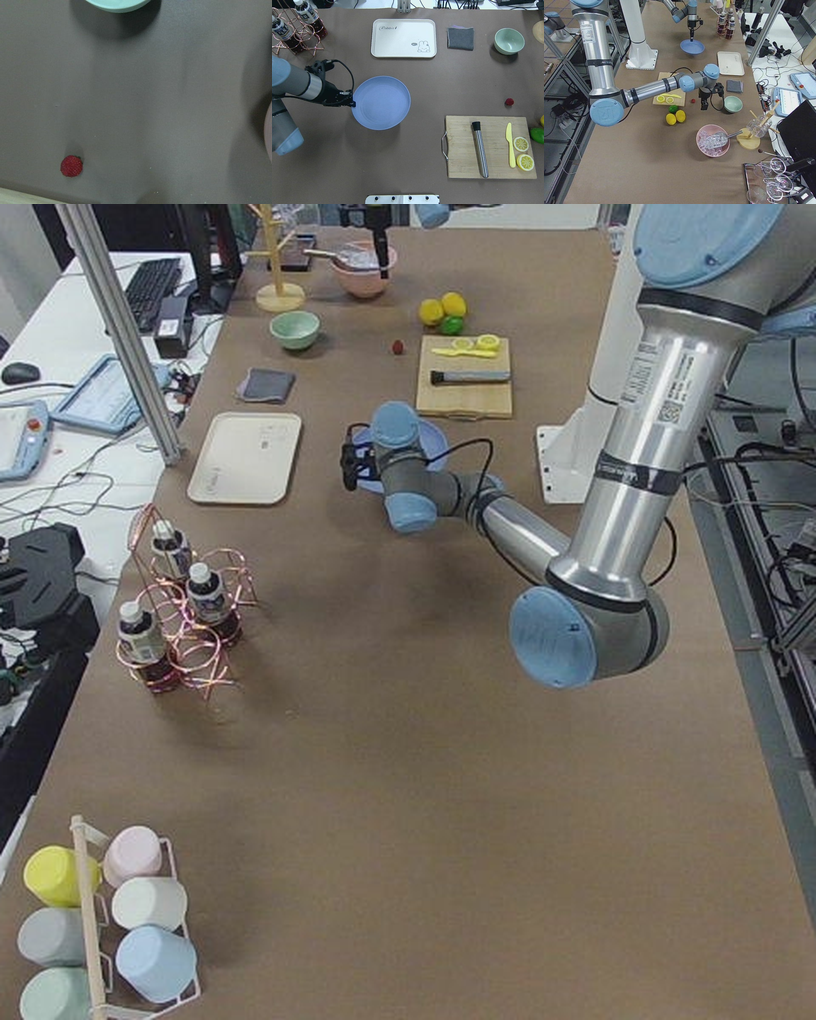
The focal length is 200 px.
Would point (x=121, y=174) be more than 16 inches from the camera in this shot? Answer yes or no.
No
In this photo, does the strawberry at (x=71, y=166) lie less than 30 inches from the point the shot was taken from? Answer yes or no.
Yes
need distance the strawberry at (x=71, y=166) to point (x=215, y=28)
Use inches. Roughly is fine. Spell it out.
Eleven inches
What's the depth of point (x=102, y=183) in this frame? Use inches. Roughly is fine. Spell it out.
Twelve inches
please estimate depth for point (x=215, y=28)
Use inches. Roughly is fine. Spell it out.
Eleven inches
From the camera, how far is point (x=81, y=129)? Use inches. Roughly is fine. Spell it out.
Twelve inches
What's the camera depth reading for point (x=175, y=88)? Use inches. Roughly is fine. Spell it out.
Eleven inches
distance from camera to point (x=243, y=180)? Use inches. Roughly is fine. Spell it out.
Eleven inches
